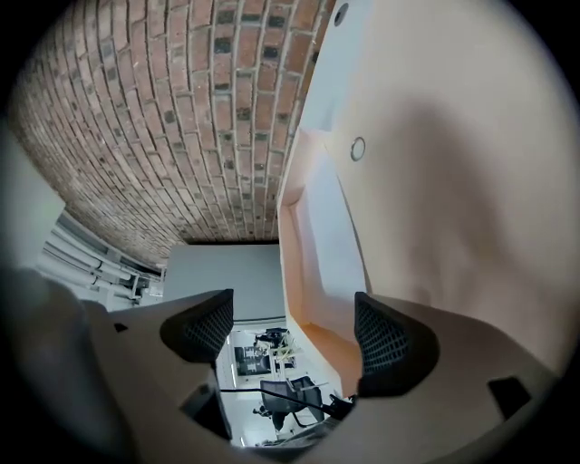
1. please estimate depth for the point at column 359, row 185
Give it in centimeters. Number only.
14.2
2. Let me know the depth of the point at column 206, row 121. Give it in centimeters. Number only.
30.6
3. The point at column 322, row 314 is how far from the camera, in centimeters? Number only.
21.6
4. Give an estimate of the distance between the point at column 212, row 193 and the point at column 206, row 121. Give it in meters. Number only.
0.321
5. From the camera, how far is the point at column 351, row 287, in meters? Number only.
0.153
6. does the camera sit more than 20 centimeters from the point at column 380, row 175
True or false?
False.
